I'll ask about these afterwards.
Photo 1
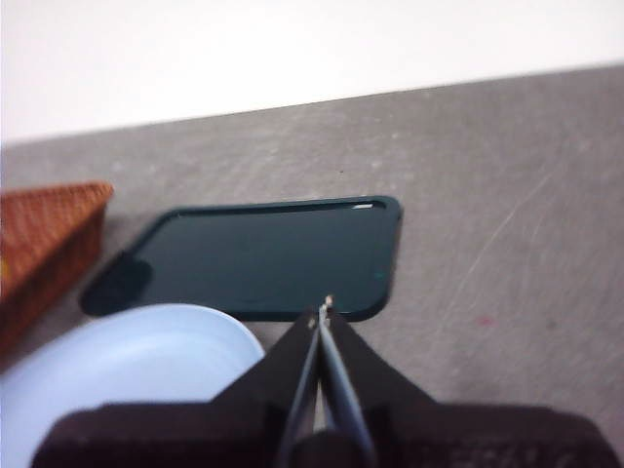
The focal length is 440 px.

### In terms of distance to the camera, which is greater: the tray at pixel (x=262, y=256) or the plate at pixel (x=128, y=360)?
tray

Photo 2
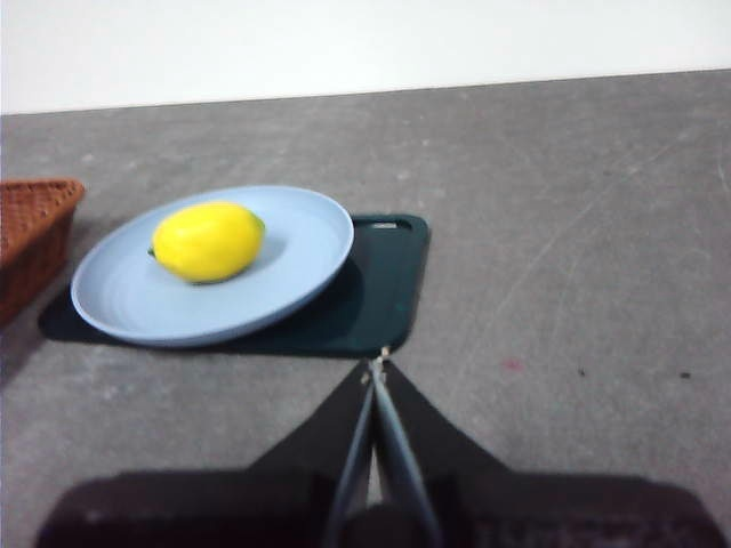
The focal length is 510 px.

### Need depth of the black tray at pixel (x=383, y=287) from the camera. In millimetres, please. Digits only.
360

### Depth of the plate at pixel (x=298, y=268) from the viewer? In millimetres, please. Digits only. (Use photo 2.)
380

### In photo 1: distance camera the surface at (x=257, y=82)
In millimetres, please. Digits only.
768

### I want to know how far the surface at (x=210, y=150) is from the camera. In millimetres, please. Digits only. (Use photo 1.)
657

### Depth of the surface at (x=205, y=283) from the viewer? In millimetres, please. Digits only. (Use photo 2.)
380

